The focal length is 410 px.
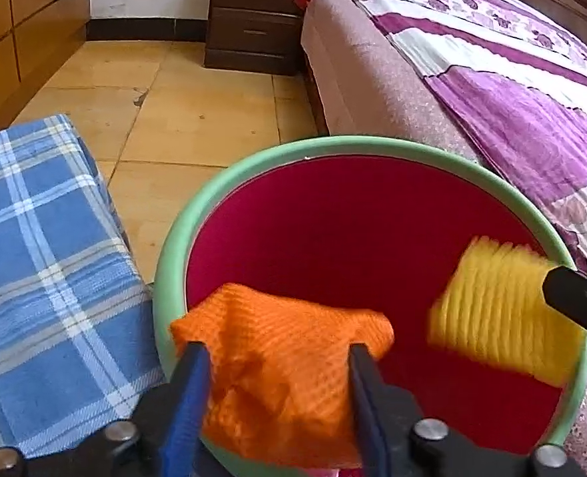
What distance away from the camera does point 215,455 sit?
0.138m

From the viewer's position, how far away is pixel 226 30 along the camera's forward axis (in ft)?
5.072

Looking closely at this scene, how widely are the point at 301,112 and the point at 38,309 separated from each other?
1.446 m

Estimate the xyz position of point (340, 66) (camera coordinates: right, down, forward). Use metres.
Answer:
(0.131, -0.476, 1.066)

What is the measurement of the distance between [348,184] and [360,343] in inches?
7.64

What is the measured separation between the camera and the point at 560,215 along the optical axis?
43.9 cm

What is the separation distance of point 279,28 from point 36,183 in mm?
1578

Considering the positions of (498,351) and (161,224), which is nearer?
(498,351)

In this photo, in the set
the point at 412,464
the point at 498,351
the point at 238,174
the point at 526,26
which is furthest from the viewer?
the point at 526,26

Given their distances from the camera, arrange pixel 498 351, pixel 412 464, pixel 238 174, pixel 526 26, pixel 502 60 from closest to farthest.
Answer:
1. pixel 412 464
2. pixel 498 351
3. pixel 238 174
4. pixel 502 60
5. pixel 526 26

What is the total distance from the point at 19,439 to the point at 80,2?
204.1 centimetres

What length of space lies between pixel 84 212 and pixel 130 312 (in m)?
0.082

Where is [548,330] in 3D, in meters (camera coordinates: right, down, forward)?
(0.119, 0.042, 0.160)

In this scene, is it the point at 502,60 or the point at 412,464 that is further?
the point at 502,60

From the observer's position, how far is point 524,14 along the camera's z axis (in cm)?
152.9

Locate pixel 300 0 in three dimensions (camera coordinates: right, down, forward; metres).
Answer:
(0.035, -0.968, 1.472)

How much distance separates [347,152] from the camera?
10.95 inches

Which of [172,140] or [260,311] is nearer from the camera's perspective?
[260,311]

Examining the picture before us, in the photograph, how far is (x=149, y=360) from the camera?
0.569 ft

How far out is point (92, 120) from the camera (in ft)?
4.155

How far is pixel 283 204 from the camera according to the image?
0.910 ft

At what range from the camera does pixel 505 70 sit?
2.790 ft

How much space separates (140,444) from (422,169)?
261 mm
